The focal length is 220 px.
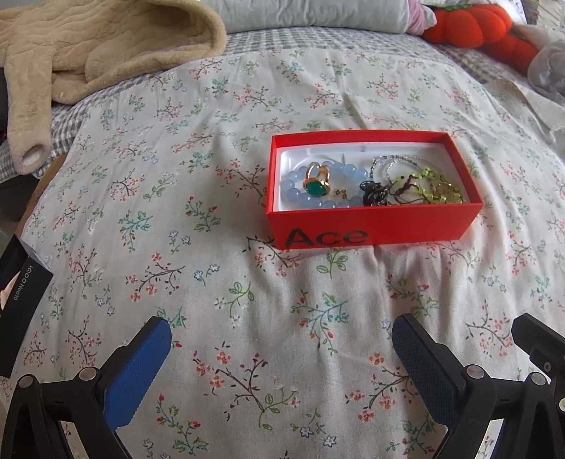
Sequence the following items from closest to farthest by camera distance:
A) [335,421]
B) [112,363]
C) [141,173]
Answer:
[112,363], [335,421], [141,173]

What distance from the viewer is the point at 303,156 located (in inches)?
9.42

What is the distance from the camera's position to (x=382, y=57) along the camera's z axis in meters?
0.374

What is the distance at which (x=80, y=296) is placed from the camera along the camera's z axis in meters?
0.214

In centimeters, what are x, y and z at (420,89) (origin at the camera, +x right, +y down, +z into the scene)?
(24.3, -26.2, 35.8)

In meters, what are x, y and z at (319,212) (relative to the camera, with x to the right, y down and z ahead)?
(0.026, -0.018, 0.184)

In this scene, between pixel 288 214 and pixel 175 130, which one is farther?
pixel 175 130

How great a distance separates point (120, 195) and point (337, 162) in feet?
0.865

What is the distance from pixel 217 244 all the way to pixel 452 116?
0.418m

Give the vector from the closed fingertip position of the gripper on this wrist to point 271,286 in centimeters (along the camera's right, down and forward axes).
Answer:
(-0.9, 0.5, 8.2)

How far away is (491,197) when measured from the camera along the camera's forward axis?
0.229 meters

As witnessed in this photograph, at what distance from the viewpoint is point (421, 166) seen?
0.216m

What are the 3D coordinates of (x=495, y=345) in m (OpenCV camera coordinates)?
(0.177, 0.090, 0.149)

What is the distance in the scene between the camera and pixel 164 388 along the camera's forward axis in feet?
0.543

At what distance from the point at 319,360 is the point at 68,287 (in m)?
0.283

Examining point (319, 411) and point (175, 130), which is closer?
point (319, 411)

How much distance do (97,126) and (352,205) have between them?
1.841 ft

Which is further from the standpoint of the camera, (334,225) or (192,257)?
(192,257)

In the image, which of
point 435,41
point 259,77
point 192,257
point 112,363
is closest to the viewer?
point 112,363

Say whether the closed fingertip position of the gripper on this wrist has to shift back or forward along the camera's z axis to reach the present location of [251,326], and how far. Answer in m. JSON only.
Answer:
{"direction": "forward", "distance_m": 0.065}

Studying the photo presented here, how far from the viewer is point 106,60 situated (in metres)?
0.500

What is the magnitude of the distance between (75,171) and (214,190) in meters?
0.331

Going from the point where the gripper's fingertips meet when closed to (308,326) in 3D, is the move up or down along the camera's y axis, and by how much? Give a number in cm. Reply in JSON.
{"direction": "down", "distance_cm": 3.3}

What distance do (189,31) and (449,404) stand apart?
712 millimetres

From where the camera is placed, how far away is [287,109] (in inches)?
14.57

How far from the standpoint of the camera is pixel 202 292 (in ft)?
0.694

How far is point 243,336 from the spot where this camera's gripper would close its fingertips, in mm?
80
